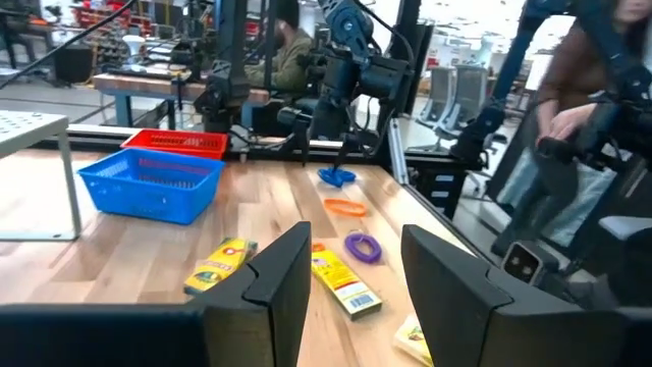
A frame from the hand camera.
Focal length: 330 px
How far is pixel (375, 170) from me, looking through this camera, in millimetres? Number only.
867
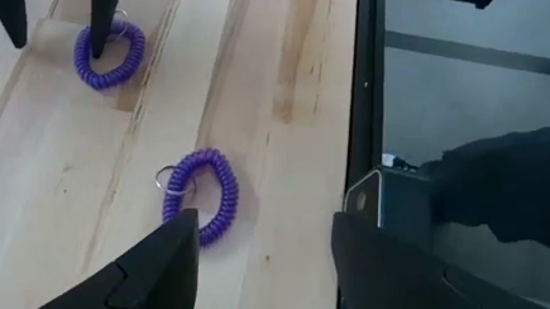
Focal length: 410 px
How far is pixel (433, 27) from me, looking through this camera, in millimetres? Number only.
1547
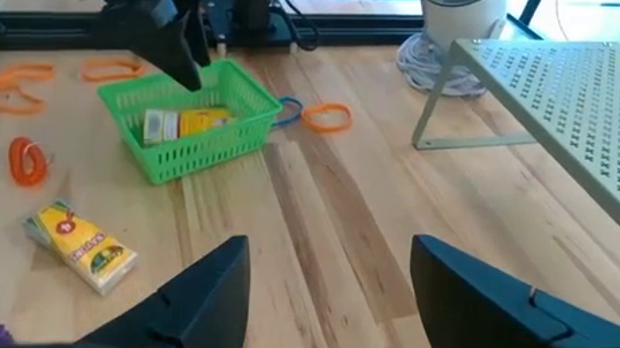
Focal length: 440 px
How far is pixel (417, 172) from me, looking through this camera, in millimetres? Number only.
494
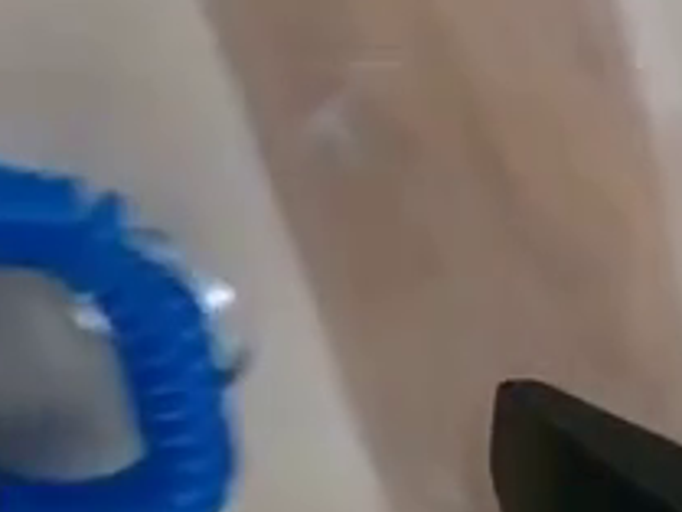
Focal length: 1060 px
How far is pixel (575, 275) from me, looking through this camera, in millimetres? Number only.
140
